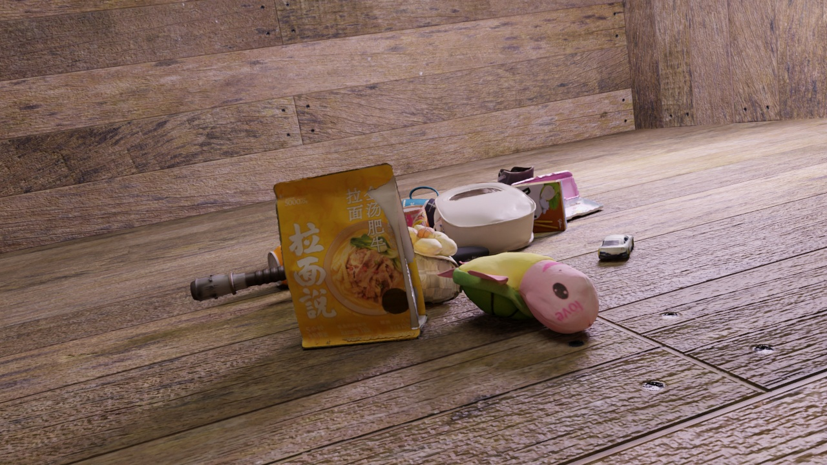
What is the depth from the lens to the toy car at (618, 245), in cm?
97.1
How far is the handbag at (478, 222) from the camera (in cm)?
117.0
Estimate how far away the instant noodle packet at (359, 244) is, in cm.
76.9
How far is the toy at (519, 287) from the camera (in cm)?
74.7
